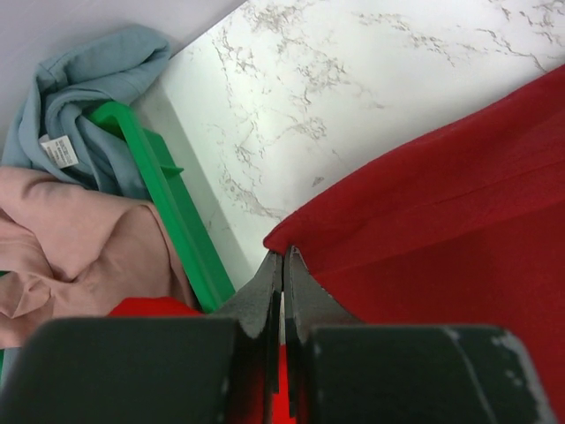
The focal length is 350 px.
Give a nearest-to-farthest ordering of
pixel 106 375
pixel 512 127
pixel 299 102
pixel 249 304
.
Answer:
1. pixel 106 375
2. pixel 249 304
3. pixel 512 127
4. pixel 299 102

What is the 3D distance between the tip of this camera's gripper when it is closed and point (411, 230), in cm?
11.5

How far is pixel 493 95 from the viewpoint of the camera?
9.73 inches

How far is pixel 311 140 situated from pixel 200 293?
0.149 metres

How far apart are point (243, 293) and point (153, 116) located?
11.42 inches

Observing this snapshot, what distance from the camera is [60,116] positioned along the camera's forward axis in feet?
0.857

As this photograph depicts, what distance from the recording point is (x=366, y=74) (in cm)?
27.3

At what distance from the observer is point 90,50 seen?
0.838ft

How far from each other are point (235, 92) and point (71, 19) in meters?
0.129

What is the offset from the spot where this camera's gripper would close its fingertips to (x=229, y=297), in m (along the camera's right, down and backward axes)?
(-0.048, 0.052, -0.142)

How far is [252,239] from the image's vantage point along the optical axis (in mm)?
307

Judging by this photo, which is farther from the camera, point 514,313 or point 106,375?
point 514,313

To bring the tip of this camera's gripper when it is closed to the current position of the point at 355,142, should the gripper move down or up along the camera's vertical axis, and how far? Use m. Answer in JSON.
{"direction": "up", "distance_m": 0.075}

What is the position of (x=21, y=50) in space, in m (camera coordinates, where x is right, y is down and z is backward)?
(-0.194, -0.118, -0.250)

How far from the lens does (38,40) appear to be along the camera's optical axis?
9.78 inches

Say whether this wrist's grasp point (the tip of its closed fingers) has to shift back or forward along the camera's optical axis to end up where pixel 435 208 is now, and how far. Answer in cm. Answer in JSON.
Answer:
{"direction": "forward", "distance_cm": 7.3}

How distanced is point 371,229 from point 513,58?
0.521 ft

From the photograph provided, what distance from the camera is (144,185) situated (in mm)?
290

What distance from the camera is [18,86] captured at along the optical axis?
0.275m

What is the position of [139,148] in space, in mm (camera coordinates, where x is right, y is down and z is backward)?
(-114, -50, -266)

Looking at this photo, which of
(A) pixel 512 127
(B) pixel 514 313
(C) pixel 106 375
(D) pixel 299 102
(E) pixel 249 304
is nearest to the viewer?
(C) pixel 106 375

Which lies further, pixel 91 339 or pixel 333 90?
pixel 333 90

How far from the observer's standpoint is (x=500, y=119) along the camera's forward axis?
0.211 metres

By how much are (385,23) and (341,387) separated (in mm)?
297

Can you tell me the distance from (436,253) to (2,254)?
341 millimetres

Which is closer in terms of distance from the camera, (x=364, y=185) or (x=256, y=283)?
(x=256, y=283)

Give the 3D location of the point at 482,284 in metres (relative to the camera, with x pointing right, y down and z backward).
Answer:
(0.133, 0.049, -0.235)
